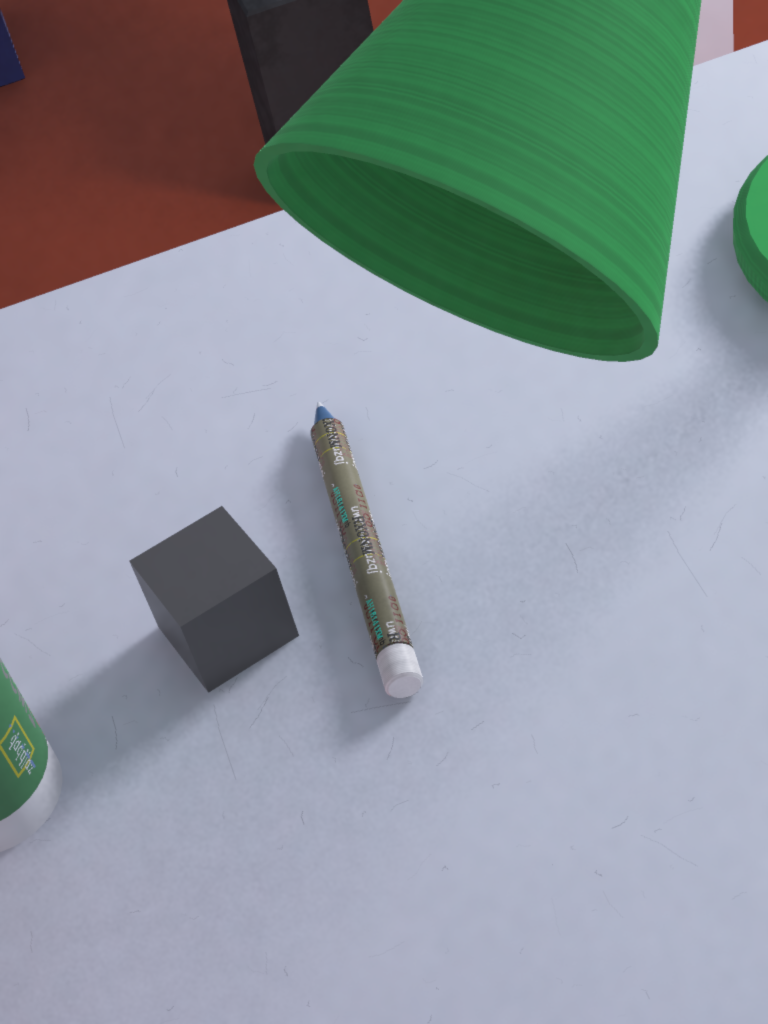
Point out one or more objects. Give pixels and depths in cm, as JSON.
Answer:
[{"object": "marker", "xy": [365, 558], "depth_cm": 55.5}]

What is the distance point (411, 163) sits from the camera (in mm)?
301

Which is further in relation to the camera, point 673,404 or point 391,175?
point 673,404

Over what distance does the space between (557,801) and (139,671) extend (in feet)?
0.504

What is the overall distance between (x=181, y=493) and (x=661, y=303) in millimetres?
310

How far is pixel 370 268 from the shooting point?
38.5 cm

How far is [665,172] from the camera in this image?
32.8 centimetres

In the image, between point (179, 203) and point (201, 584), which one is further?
point (179, 203)

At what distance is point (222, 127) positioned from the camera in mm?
2429

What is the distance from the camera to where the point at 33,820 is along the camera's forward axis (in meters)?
0.516

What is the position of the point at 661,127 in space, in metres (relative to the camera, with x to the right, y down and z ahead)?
(0.056, -0.077, 0.325)

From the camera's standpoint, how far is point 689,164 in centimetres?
68.9

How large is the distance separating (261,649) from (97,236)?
1843mm

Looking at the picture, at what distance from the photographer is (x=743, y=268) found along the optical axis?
2.063 feet

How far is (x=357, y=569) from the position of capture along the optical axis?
55.4 centimetres

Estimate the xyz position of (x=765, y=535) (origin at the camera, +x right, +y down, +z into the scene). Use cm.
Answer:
(12.9, 0.8, 54.9)

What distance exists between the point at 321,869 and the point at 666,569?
155mm
